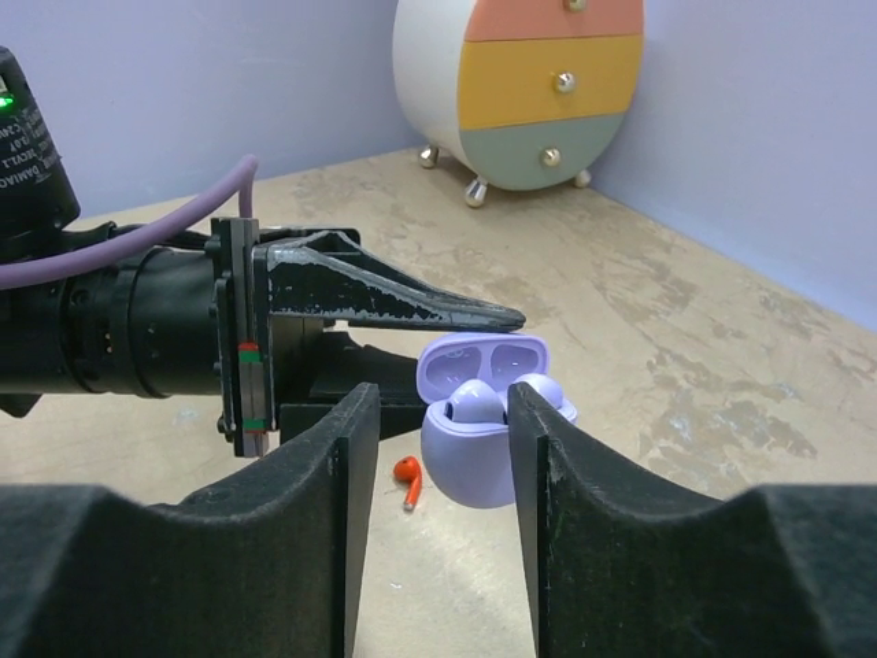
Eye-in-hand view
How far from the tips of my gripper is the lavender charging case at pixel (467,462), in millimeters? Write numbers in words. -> Twenty-one millimetres.
